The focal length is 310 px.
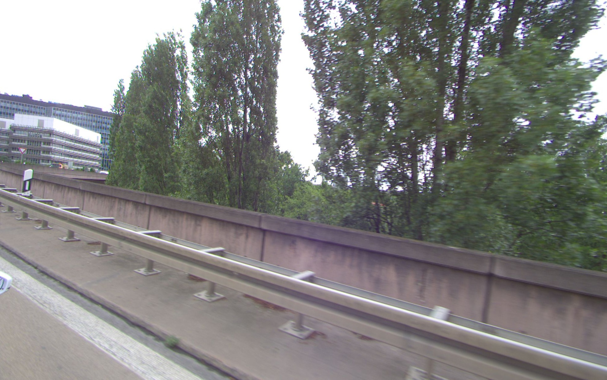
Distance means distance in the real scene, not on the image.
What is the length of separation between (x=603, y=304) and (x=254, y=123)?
1239 cm

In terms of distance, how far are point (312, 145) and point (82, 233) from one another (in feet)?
16.4

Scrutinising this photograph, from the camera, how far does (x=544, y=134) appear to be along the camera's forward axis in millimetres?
3279

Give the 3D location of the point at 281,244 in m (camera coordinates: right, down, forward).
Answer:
(-0.35, 0.65, 4.59)

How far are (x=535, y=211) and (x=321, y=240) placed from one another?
355 cm

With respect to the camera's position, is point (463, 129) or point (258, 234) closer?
point (463, 129)

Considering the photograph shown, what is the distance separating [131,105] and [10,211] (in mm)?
28832

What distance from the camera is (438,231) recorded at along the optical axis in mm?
4361

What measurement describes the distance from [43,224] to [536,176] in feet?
29.0

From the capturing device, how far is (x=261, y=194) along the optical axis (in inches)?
576

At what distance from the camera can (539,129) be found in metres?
3.31

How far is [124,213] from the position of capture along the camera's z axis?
6.84 metres

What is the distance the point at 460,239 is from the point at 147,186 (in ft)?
72.8

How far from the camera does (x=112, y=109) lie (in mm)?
41405

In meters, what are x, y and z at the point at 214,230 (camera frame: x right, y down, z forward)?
(-1.54, 0.51, 5.32)

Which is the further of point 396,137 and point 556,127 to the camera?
point 396,137

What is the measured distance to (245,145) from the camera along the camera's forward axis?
44.2ft

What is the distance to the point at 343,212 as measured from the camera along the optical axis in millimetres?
6529

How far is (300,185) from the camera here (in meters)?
35.4

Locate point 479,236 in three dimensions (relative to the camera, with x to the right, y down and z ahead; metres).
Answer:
(2.51, 0.52, 4.50)

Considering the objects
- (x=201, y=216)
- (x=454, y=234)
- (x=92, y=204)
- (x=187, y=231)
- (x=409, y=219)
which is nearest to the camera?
(x=454, y=234)

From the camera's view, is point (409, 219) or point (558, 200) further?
point (409, 219)

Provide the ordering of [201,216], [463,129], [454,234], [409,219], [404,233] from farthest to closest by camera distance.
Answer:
1. [409,219]
2. [404,233]
3. [201,216]
4. [454,234]
5. [463,129]
